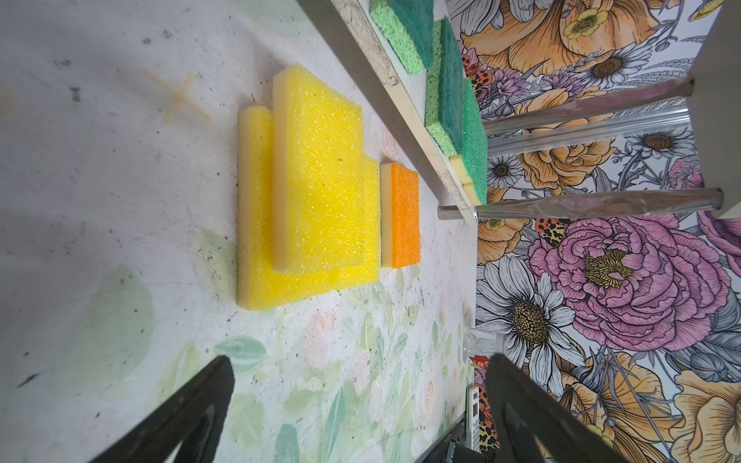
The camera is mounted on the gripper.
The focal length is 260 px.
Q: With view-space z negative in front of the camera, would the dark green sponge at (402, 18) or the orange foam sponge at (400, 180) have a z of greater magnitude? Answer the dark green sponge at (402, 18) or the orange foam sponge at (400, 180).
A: the orange foam sponge
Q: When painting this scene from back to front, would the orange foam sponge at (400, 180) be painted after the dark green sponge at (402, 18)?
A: no
